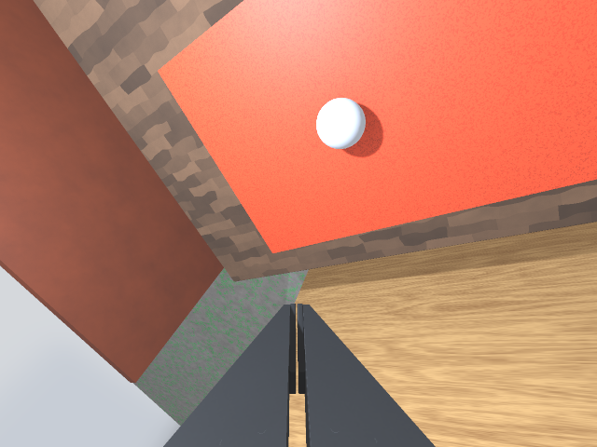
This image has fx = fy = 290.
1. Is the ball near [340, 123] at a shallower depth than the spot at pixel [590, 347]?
yes
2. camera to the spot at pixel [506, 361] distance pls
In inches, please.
21.0 in
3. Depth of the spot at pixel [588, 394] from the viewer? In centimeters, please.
44.5 cm
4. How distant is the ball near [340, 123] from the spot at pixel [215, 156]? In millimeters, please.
264 mm
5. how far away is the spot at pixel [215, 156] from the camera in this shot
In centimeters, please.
53.3 cm
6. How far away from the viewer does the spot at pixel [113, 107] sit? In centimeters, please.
54.4 cm
